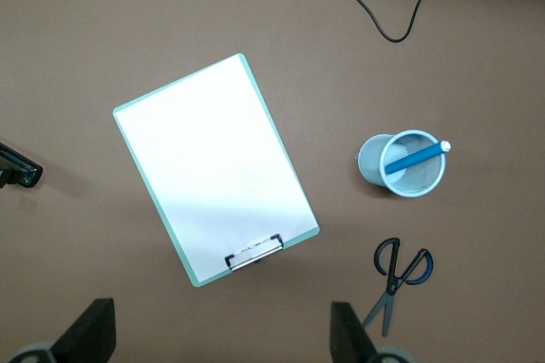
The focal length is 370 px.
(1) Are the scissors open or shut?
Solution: The scissors are slightly open.
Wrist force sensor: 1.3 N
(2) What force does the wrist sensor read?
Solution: The wrist force sensor reads 1.3 N.
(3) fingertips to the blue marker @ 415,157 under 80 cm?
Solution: Yes
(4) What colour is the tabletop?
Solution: Brown
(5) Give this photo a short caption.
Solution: Desk items on a plain surface
